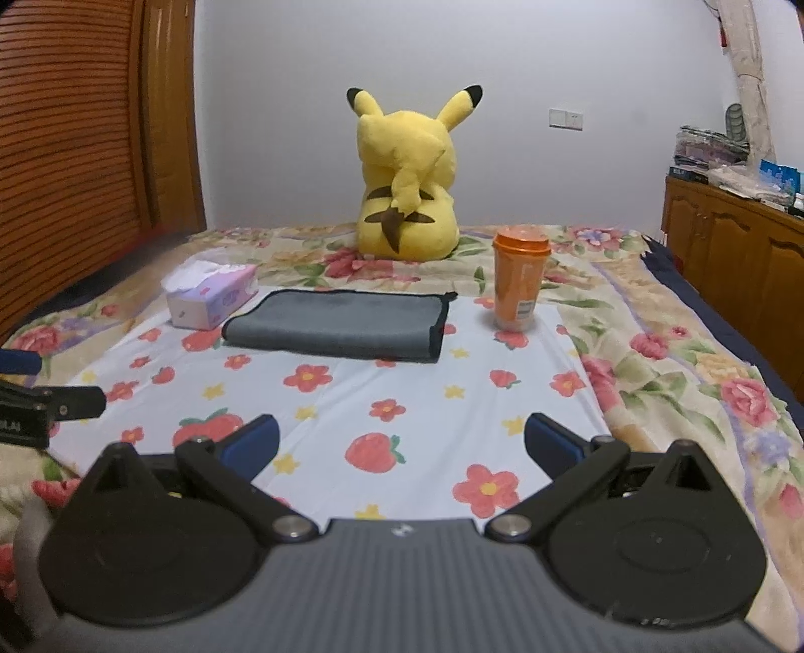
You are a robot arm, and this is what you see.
Operator: Pushing the orange cup from its right side in the image, would it travel toward the edge or the middle of the photo?
Robot: the middle
Operator: Imagine walking toward the camera from a point far beyond both objects along its line of sight. Which would you reach second, the orange cup or the yellow plush toy?
Robot: the orange cup
